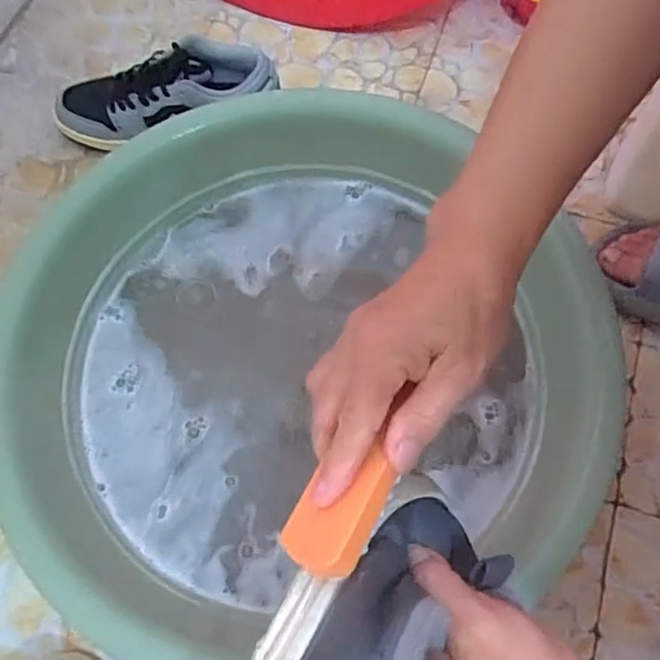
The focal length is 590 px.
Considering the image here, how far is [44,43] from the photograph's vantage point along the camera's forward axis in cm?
73.5

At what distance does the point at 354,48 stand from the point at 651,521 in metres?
0.62

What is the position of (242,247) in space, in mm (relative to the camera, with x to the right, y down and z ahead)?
(-81, -76, 544)

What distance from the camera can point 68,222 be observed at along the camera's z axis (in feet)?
1.68

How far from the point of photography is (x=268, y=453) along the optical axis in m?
0.47

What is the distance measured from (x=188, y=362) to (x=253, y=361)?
56mm

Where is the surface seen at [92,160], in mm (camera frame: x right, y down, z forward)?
(-274, -196, 682)

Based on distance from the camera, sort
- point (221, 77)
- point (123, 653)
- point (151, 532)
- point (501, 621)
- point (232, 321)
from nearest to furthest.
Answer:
point (501, 621) < point (123, 653) < point (151, 532) < point (232, 321) < point (221, 77)

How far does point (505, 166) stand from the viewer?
29.8 centimetres

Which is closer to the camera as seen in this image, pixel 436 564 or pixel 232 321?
pixel 436 564

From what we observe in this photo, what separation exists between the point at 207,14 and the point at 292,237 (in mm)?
397

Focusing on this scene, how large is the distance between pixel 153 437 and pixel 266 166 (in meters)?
0.26

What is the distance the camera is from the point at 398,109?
507mm

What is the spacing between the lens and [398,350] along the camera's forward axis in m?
0.29

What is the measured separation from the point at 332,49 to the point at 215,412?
50.7 centimetres

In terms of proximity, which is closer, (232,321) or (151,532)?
(151,532)

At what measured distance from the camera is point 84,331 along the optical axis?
1.681ft

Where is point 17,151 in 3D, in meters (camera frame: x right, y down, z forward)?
(-0.369, -0.211, 0.700)

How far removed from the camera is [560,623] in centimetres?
49.6

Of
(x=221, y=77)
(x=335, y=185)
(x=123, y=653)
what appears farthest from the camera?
(x=221, y=77)

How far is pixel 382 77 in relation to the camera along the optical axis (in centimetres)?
73.3

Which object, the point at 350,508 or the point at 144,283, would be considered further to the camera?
the point at 144,283

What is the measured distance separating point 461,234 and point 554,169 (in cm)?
5.6
